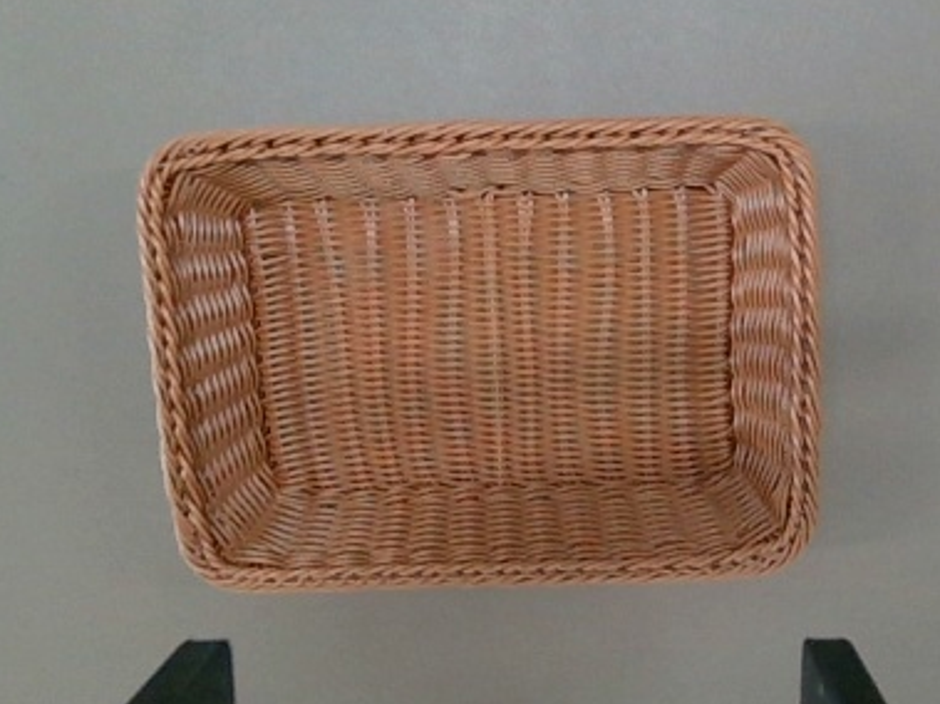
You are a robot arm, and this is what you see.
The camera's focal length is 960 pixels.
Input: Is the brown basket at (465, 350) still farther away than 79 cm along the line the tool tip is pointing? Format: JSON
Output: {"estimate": false}
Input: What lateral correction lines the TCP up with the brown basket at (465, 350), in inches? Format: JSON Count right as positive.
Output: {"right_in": -2.2}
